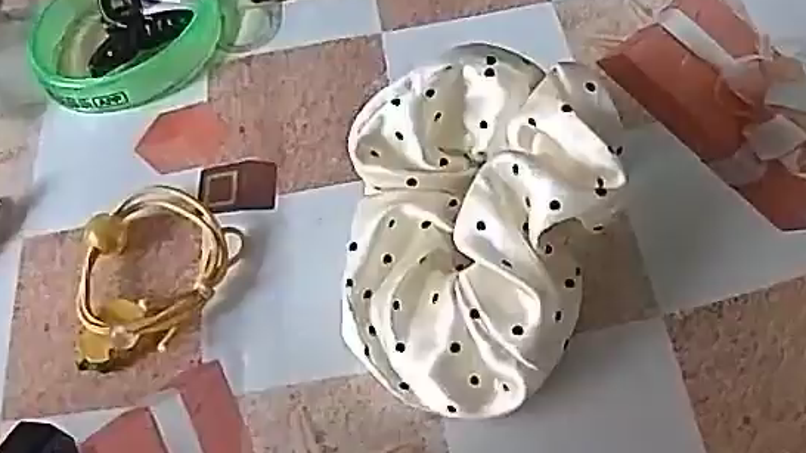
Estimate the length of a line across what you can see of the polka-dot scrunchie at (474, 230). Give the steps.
Physical span ≈ 9.4 cm
Edge pixels: (477, 416), (490, 47)
Span in the image = √((490 − 477)² + (416 − 47)²) = 369 px
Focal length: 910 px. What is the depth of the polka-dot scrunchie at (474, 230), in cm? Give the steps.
Distance from the camera = focal length × physical span / span in the image = 910 × 9.4 / 369 = 23.2 cm
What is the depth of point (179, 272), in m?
0.261
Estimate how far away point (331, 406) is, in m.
0.230
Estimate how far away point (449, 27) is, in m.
0.318
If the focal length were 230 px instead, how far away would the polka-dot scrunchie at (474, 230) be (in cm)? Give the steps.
Distance from the camera = focal length × physical span / span in the image = 230 × 9.4 / 369 = 5.9 cm
